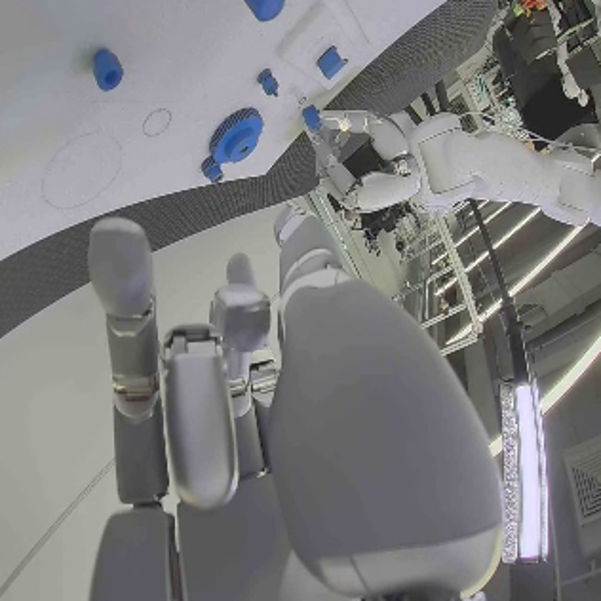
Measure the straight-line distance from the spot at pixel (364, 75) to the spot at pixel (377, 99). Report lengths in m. Straight line: 0.138 metres.
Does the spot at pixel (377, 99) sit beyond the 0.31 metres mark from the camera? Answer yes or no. Yes
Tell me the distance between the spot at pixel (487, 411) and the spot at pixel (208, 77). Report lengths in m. 2.501 metres or so.
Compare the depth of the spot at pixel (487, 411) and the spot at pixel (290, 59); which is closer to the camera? Should be the spot at pixel (290, 59).
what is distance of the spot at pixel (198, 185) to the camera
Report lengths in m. Looks like 0.301 metres.
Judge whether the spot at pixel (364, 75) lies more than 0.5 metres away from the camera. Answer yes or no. No
